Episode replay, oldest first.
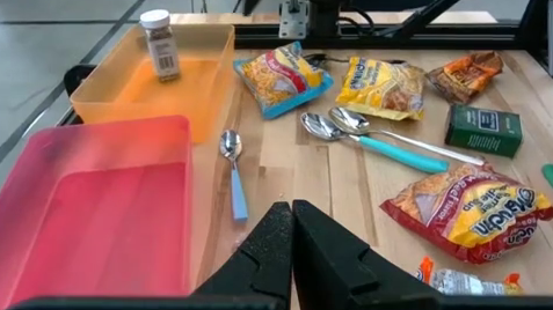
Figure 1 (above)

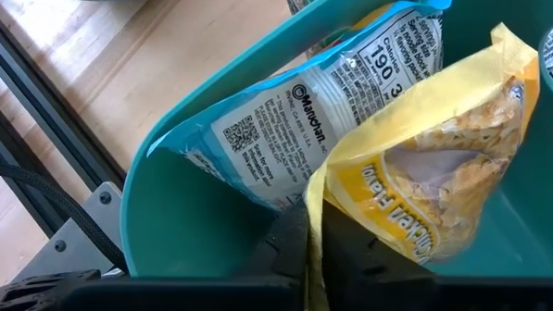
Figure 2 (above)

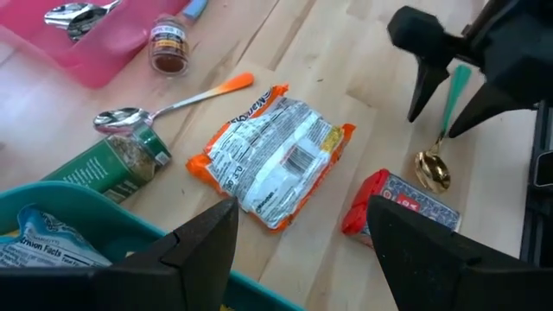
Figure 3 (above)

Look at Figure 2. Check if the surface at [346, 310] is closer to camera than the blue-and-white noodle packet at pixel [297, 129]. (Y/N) Y
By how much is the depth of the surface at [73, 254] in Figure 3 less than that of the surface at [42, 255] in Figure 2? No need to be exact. 6 centimeters
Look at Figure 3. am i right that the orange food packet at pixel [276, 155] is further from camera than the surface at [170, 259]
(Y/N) Y
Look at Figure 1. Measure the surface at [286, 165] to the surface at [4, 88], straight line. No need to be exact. 272 centimeters
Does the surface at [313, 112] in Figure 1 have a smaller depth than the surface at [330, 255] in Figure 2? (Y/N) N
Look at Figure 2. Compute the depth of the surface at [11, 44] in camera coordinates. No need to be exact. 26 centimeters
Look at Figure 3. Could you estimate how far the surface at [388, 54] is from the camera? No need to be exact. 36 centimeters
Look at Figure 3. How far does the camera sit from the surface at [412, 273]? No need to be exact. 8 centimeters
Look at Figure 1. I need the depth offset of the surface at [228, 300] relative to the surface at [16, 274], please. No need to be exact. -32 centimeters
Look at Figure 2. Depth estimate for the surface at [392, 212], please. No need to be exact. 10 centimeters
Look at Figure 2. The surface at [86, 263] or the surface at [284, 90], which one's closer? the surface at [284, 90]
